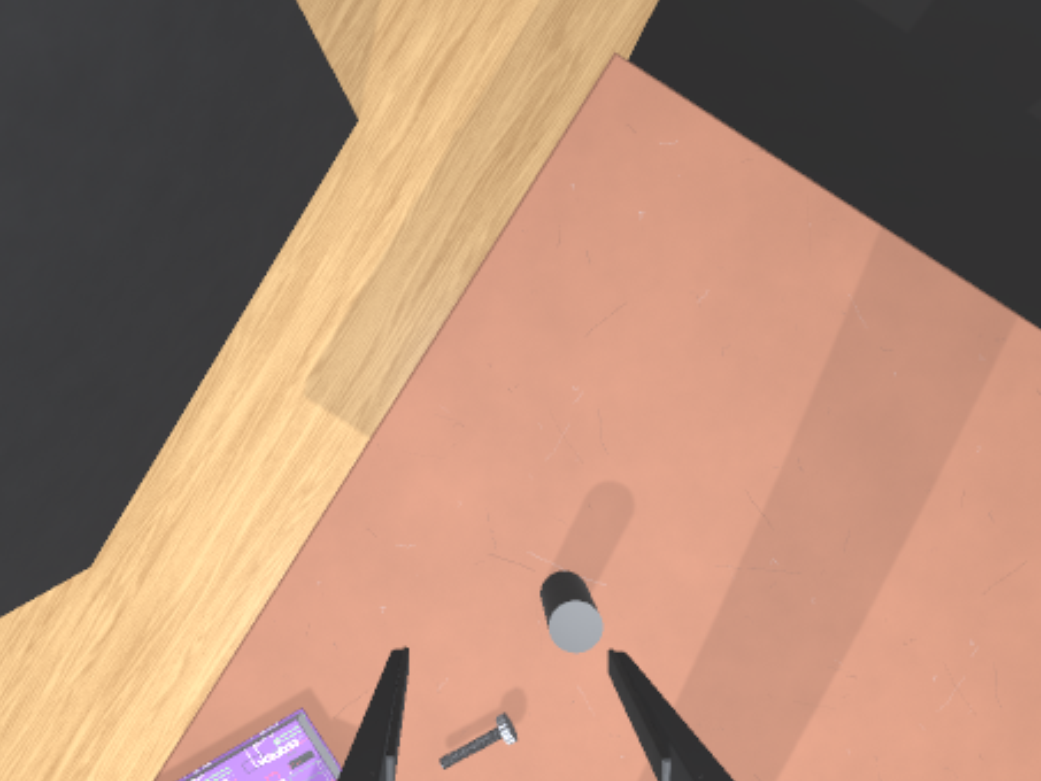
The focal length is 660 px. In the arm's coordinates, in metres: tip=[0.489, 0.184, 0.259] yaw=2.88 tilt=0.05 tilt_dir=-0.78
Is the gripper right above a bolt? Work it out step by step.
Bolt: pixel (483, 740)
Going straight down, the gripper lands at: (488, 450)
Offset right in the picture ≈ 0.000 m
Offset up in the picture ≈ -0.194 m
Picture right, in the arm's axes = (cos(yaw), sin(yaw)) = (cos(2.88), sin(2.88)) = (-0.966, 0.259)
Picture up, in the arm's axes = (-sin(yaw), cos(yaw)) = (-0.259, -0.966)
Move = offset right * picture right + offset up * picture up = 0.000 * (-0.966, 0.259) + (-0.194) * (-0.259, -0.966) = (0.050, 0.187) m
Goal = tip + move = (0.489, 0.184) + (0.050, 0.187) = (0.539, 0.371) m
Length of the move = sqrt(0.050^2 + 0.187^2) = 0.194 m
Lined up (within 0.02 m)? 0.194 >= 0.02, so no
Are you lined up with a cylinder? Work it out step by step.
Cylinder: pixel (571, 612)
Going straight down, the gripper lands at: (488, 450)
Offset right in the picture ≈ 0.049 m
Offset up in the picture ≈ -0.087 m
Picture right, in the arm's axes = (cos(yaw), sin(yaw)) = (cos(2.88), sin(2.88)) = (-0.966, 0.259)
Picture up, in the arm's axes = (-sin(yaw), cos(yaw)) = (-0.259, -0.966)
Move = offset right * picture right + offset up * picture up = 0.049 * (-0.966, 0.259) + (-0.087) * (-0.259, -0.966) = (-0.025, 0.097) m
Goal = tip + move = (0.489, 0.184) + (-0.025, 0.097) = (0.464, 0.281) m
Length of the move = sqrt((-0.025)^2 + 0.097^2) = 0.100 m
Lined up (within 0.02 m)? 0.100 >= 0.02, so no
